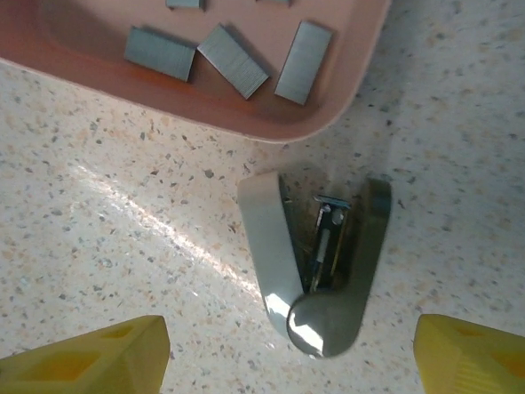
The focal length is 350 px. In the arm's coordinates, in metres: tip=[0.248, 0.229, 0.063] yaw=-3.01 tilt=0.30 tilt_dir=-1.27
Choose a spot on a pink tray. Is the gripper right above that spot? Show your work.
Pink tray: at (66, 33)
Where the gripper would land: (294, 287)
Gap right in the picture: about -0.088 m
Gap up in the picture: about 0.093 m
Picture right, in the arm's axes = (cos(yaw), sin(yaw)) = (cos(-3.01), sin(-3.01)) = (-0.991, -0.131)
Picture up, in the arm's axes = (-sin(yaw), cos(yaw)) = (0.131, -0.991)
Move = gap right * picture right + gap up * picture up = -0.088 * (-0.991, -0.131) + 0.093 * (0.131, -0.991) = (0.099, -0.081) m
Target = tip + move = (0.248, 0.229) + (0.099, -0.081) = (0.347, 0.148) m
Distance to move = sqrt(0.099^2 + (-0.081)^2) = 0.128 m
Lined up (within 0.02 m)? 0.128 >= 0.02, so no
